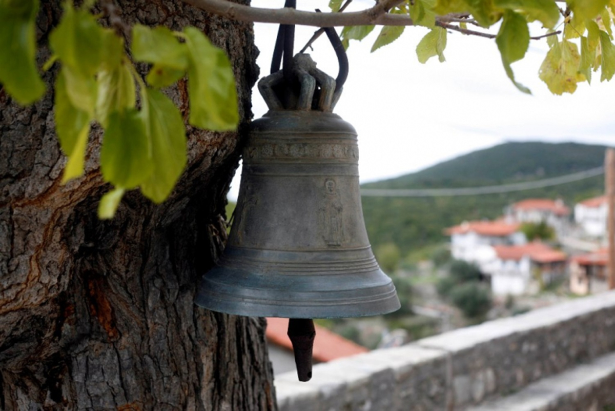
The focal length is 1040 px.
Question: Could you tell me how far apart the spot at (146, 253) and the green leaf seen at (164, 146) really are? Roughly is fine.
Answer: about 0.4 m

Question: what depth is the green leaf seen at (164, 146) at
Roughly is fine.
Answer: about 1.2 m

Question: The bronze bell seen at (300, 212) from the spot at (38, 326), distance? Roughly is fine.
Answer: about 0.4 m

